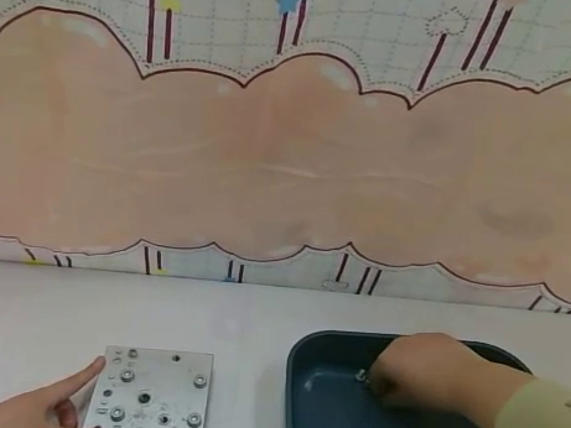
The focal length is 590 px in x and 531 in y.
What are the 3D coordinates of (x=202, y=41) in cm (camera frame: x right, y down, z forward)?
(-6.4, -14.9, 45.5)

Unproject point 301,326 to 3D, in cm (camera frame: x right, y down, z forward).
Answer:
(1.9, 15.0, 72.6)

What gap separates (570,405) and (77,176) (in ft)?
1.591

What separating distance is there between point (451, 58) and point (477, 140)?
0.107m

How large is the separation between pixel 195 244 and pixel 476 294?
351 mm

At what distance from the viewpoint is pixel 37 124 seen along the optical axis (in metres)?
0.533

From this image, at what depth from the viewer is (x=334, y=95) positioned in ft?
1.724

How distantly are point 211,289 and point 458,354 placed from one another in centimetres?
32.9

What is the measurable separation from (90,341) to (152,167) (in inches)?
9.99

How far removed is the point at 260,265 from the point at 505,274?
28.7 centimetres

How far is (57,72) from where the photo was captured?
49.8 centimetres

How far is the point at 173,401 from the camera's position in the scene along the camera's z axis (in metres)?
0.578

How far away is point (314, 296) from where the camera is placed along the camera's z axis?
0.770 metres

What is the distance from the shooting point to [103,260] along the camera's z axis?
73.9 centimetres

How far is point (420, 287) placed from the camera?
0.743m

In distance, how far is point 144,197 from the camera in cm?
62.8

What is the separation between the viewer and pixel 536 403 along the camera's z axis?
462 millimetres

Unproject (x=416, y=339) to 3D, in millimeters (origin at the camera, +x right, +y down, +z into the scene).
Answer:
(126, 135, 590)
